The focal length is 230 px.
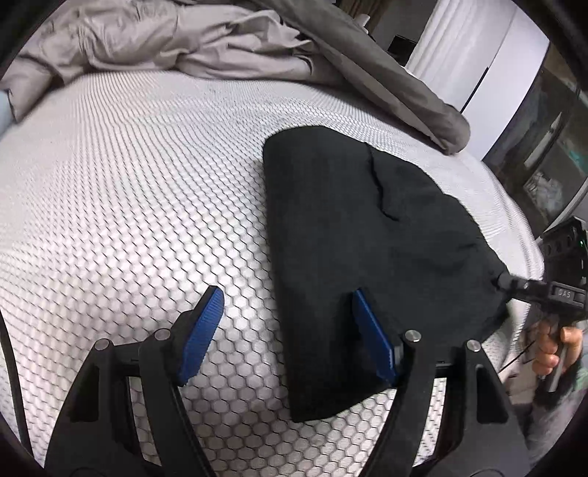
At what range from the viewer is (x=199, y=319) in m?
0.08

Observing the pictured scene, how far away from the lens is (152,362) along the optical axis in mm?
53

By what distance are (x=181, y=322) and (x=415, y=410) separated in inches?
3.36

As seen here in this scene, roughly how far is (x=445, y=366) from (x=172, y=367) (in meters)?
0.09

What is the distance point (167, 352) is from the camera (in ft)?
0.20

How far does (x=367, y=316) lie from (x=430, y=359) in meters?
0.04

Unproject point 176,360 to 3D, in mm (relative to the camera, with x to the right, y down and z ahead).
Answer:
(-36, 40, 59)

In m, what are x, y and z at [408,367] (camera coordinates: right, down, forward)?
(0.040, 0.044, 0.058)

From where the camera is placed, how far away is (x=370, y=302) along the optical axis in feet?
0.32

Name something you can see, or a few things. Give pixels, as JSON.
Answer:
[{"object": "dark grey blanket roll", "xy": [412, 95]}, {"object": "crumpled light grey duvet", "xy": [165, 40]}, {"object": "white mattress", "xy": [129, 184]}]

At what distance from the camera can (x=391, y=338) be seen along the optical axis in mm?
72

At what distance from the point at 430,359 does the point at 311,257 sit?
8.8 cm

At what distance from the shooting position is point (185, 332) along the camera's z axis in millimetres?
71

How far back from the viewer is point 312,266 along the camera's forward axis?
5.11 inches

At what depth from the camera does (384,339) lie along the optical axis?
7.2 cm
